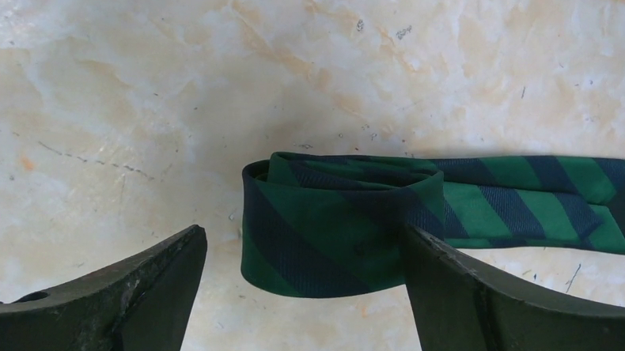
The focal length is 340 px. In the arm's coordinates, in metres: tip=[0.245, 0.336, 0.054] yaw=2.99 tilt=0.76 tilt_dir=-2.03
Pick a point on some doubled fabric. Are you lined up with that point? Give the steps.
Doubled fabric: at (331, 205)
Where the gripper would land if lowered vertically: (302, 231)
Offset right in the image ≈ 0.008 m
Offset up in the image ≈ 0.014 m
Image right, in the arm's axes = (cos(yaw), sin(yaw)) = (cos(2.99), sin(2.99)) = (-0.989, 0.151)
Image up, in the arm's axes = (-sin(yaw), cos(yaw)) = (-0.151, -0.989)
Move = offset right × image right + offset up × image up = 0.008 × (-0.989, 0.151) + 0.014 × (-0.151, -0.989) = (-0.010, -0.013) m
Target = tip + move = (0.245, 0.336) + (-0.010, -0.013) = (0.235, 0.323) m
Length of the move = √((-0.010)² + (-0.013)²) = 0.016 m
Lined up (within 0.02 m)? 0.016 < 0.02, so yes
